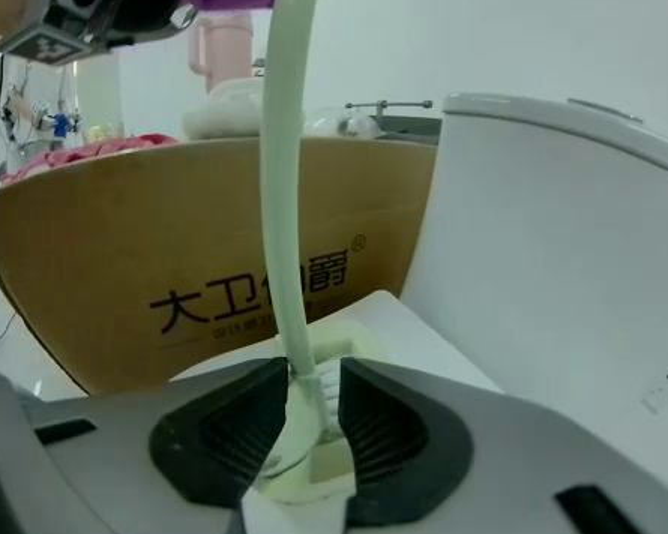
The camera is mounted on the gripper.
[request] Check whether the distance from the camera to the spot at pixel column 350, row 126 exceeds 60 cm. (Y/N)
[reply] N.
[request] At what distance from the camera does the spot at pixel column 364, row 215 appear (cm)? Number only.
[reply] 39.8
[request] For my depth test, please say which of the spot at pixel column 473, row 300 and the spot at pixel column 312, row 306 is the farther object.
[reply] spot at pixel column 312, row 306
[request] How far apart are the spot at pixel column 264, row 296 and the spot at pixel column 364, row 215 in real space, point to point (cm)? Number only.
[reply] 22.3
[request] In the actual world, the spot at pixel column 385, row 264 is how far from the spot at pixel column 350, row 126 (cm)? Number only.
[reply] 29.8
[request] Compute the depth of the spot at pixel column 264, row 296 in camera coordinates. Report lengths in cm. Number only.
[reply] 36.3
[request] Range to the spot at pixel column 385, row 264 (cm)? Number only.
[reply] 49.3
